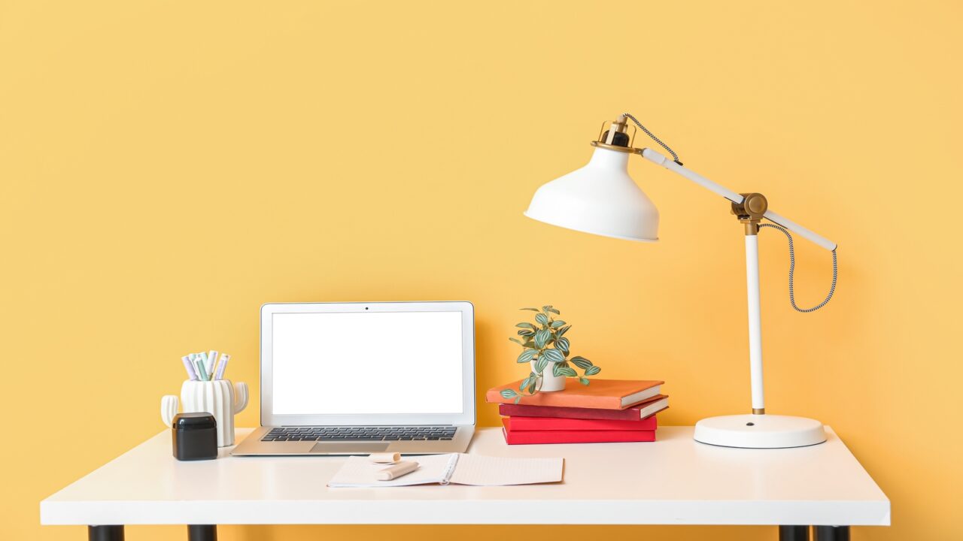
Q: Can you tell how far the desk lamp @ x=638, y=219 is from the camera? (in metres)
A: ~1.82 metres
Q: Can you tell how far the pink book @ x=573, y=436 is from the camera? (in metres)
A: ~1.95 metres
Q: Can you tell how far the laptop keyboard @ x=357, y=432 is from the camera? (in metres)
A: ~2.01 metres
